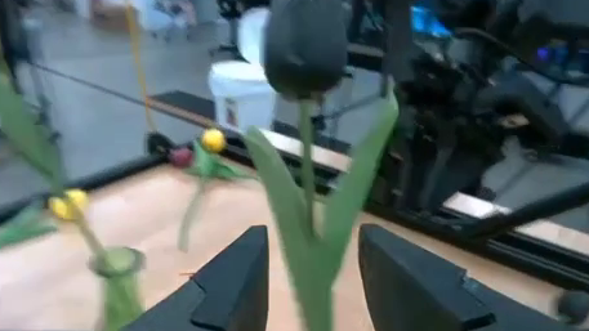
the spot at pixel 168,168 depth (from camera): 74.7 cm
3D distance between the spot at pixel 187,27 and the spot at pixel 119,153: 377.3 cm
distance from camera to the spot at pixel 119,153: 277.8 cm
